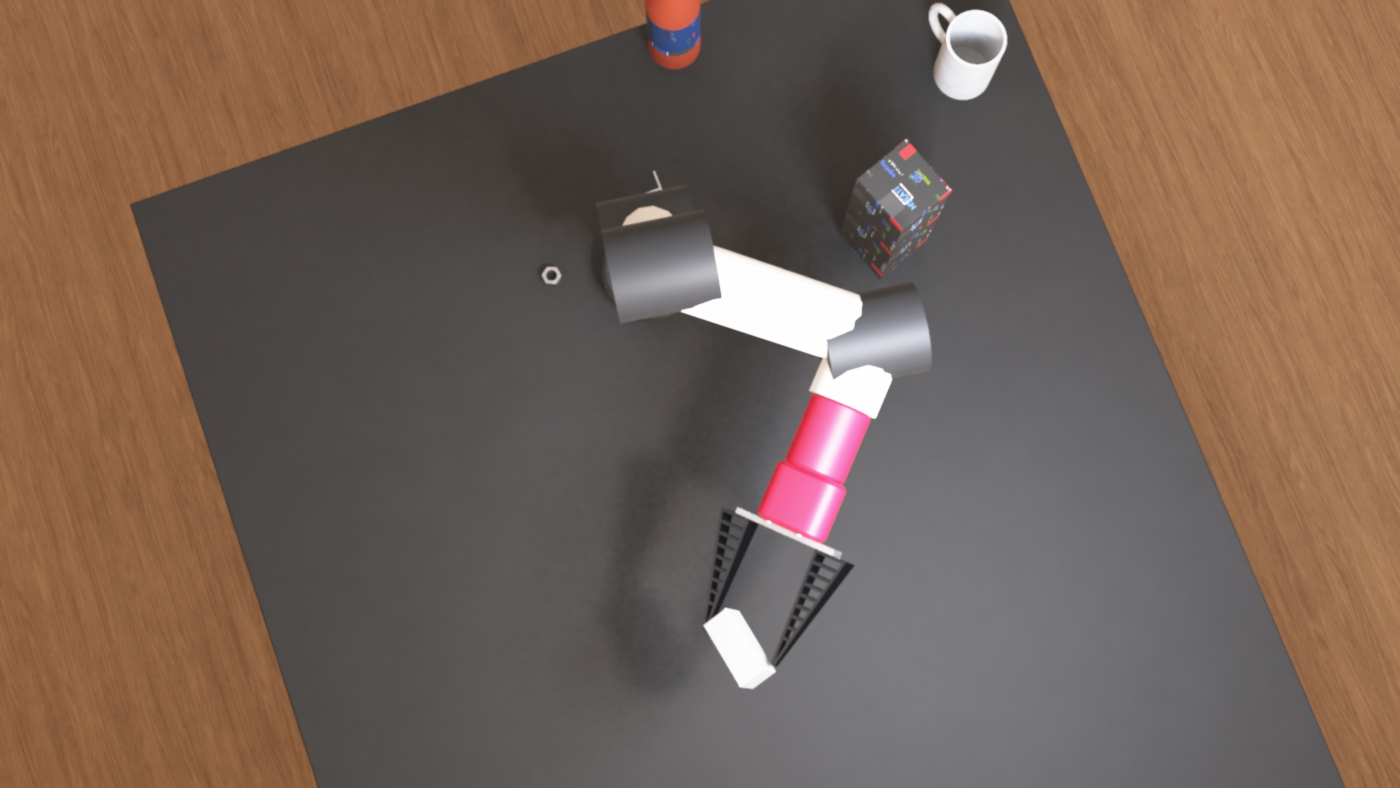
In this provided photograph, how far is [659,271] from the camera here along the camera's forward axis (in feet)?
4.749

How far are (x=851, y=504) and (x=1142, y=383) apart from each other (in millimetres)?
354

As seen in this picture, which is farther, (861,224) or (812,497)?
(861,224)

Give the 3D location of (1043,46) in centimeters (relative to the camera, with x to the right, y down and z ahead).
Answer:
(60.5, -61.2, 289.9)

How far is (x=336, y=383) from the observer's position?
183.8 centimetres

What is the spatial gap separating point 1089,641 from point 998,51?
659 millimetres

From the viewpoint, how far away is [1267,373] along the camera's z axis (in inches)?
110.18

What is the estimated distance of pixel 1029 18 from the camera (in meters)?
2.908

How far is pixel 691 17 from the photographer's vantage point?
177.4 cm

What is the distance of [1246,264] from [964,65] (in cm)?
122.9

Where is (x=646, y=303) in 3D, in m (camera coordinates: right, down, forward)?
(-0.047, -0.080, 1.460)

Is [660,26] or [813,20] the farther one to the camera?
[813,20]

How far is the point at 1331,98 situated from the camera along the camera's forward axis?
2.883 meters

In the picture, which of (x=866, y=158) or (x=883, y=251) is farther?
(x=866, y=158)

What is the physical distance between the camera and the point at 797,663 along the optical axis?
1.785 meters

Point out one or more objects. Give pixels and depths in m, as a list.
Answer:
- block (739, 648): 1.529 m
- box (893, 209): 1.655 m

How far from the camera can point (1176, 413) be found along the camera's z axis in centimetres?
183.2

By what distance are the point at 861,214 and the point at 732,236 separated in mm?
187
